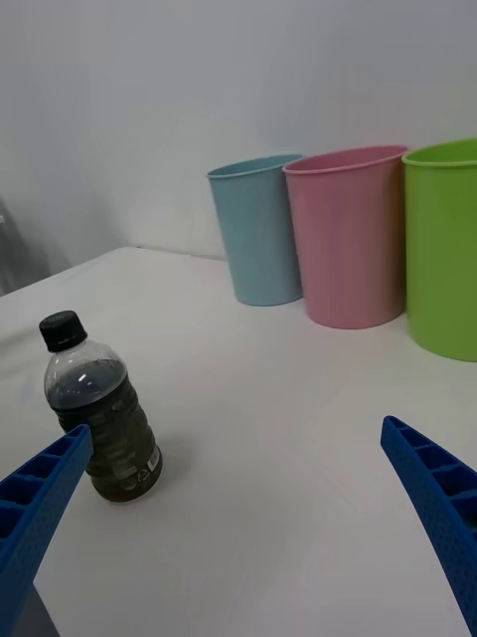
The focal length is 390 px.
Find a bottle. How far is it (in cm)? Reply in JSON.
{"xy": [99, 410], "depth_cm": 31.5}
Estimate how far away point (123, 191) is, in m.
1.081
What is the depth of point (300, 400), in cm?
44.2
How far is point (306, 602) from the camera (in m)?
0.262
